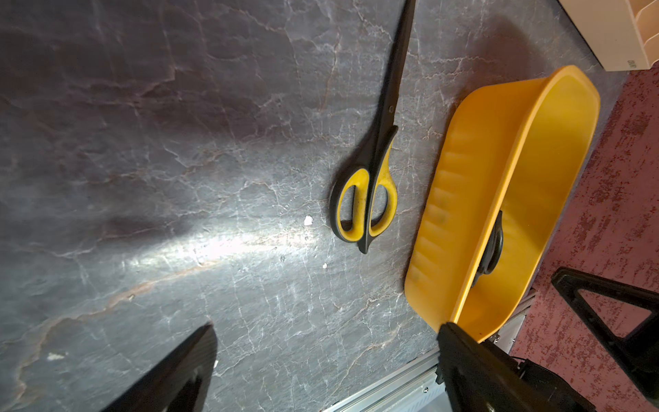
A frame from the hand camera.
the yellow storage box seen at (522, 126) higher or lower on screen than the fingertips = Higher.
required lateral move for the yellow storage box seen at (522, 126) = Right.
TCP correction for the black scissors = Right: 2.9 cm, then up: 3.0 cm.
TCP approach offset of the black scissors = 9.6 cm.
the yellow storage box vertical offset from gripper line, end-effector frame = Up: 6.2 cm.
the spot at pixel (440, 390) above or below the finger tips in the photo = Below.
